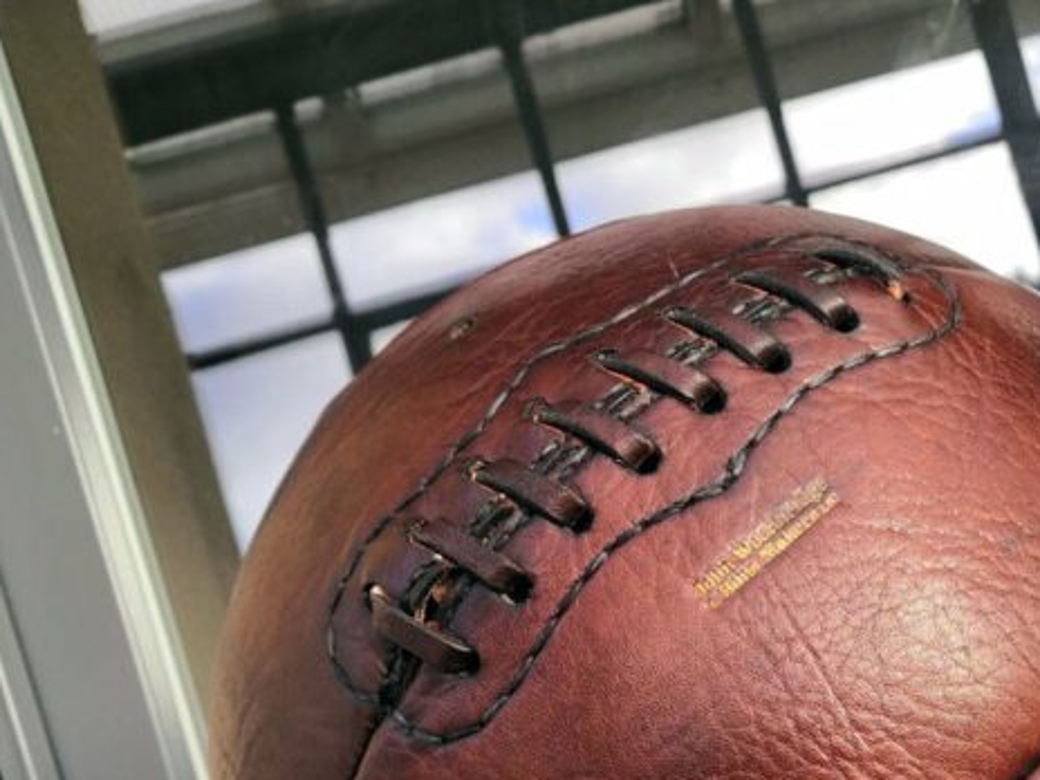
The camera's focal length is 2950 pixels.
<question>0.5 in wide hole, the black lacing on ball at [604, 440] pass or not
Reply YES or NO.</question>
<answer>NO</answer>
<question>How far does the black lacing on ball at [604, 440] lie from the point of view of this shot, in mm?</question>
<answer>The camera is 628 mm from the black lacing on ball at [604, 440].</answer>
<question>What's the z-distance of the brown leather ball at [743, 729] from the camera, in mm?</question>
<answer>Its depth is about 617 mm.</answer>
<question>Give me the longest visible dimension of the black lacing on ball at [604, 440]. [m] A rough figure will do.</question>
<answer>Maybe 0.13 m.</answer>
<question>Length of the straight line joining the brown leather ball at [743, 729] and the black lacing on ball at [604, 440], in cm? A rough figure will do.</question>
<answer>Approximately 7 cm.</answer>
